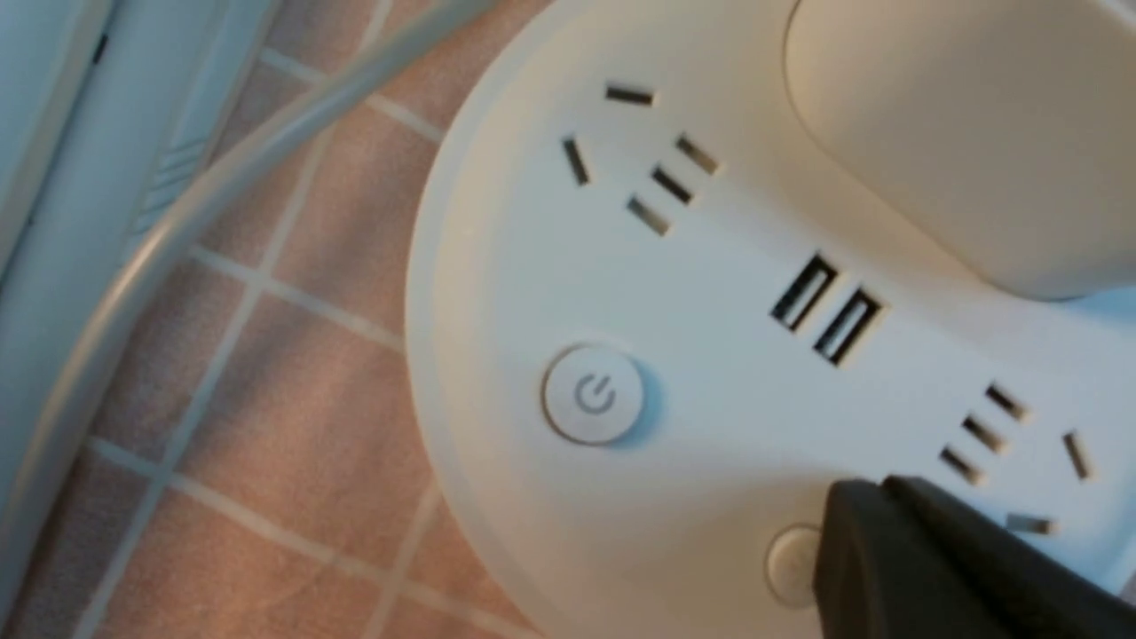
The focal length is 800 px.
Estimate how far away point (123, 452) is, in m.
0.14
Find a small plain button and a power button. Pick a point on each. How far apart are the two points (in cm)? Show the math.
Small plain button: pixel (789, 557), depth ≈ 12.1 cm
Power button: pixel (593, 396), depth ≈ 12.0 cm
Offset across the image ≈ 3.8 cm
Depth offset = 12.1 - 12.0 = 0.1 cm
Total distance = sqrt(offset across the image^2 + depth offset^2) = sqrt(3.8^2 + 0.1^2) = 3.8 cm
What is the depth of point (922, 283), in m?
0.13
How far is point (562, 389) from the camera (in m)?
0.12
